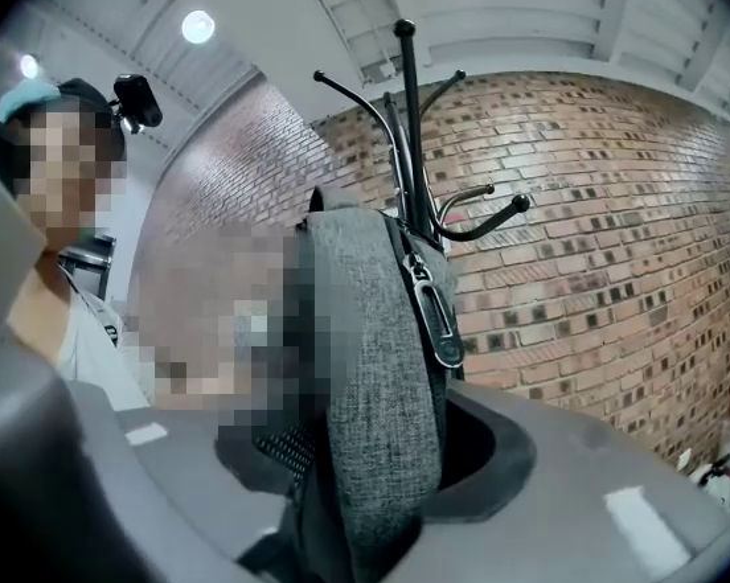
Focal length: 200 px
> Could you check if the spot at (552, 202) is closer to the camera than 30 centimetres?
no
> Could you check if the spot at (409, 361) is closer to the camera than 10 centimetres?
yes
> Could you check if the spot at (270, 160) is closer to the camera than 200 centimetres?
yes
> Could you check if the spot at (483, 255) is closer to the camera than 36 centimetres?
no
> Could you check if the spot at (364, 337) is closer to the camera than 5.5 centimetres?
no
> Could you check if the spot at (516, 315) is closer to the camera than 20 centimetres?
no
